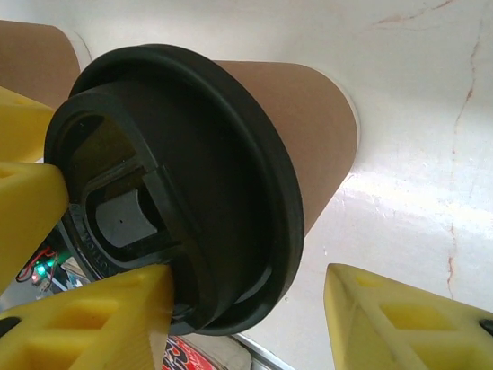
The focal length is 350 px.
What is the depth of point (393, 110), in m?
0.148
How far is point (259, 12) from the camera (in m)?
0.171
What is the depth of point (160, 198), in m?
0.075
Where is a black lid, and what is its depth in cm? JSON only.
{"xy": [172, 161], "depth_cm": 7.5}
